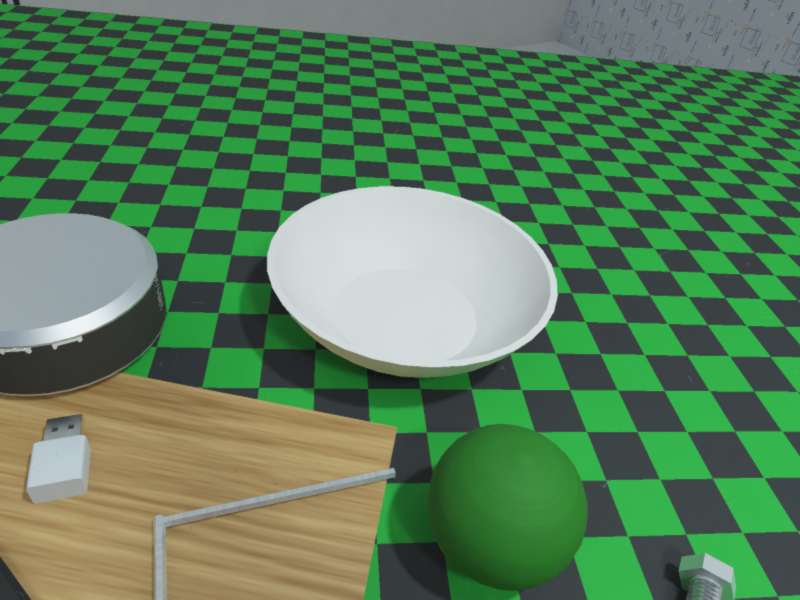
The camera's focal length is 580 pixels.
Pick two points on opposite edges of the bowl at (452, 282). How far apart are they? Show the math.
Real size ≈ 12.7 cm
Opposite edges: (271, 282), (556, 282)
Size in the image = 556 - 271 = 285 px
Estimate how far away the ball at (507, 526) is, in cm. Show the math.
Real size ≈ 4.8 cm
Opposite edges: (507, 424), (507, 589)
Size in the image = 589 - 424 = 165 px
Distance = focal length * real size / size in the image = 580 * 4.8 / 165 = 16.9 cm
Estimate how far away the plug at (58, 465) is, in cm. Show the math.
Real size ≈ 3.0 cm
Opposite edges: (56, 499), (62, 417)
Size in the image = sqrt((62 - 56)^2 + (499 - 417)^2) = 82 px
Distance = focal length * real size / size in the image = 580 * 3.0 / 82 = 21.2 cm
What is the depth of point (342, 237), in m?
0.304
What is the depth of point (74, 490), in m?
0.199
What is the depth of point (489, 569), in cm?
16.9
